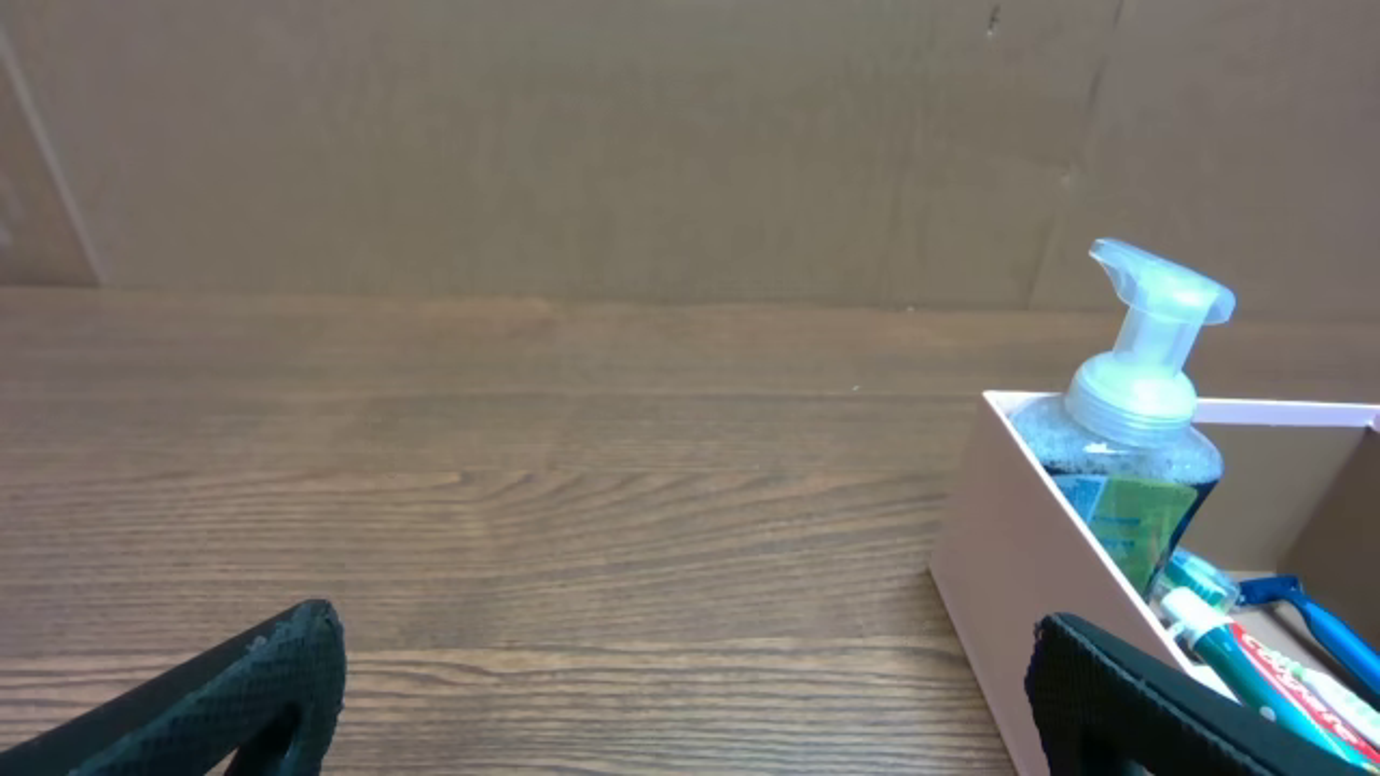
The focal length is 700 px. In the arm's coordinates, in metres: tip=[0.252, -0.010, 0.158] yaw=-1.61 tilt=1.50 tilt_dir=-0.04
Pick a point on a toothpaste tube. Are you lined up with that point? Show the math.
Toothpaste tube: pixel (1258, 677)
Going straight down, the gripper lands: below the image
Gap right in the image ≈ 0.239 m
Gap up in the image ≈ 0.121 m
Image right, in the arm's axes = (cos(yaw), sin(yaw)) = (cos(-1.61), sin(-1.61)) = (-0.039, -0.999)
Image up, in the arm's axes = (-sin(yaw), cos(yaw)) = (0.999, -0.039)
Move = gap right × image right + gap up × image up = 0.239 × (-0.039, -0.999) + 0.121 × (0.999, -0.039) = (0.112, -0.243) m
New position = tip + move = (0.252, -0.010) + (0.112, -0.243) = (0.364, -0.253) m
Length of the move = √(0.112² + (-0.243)²) = 0.268 m
Lined up (within 0.02 m)? 0.268 ≥ 0.02, so no
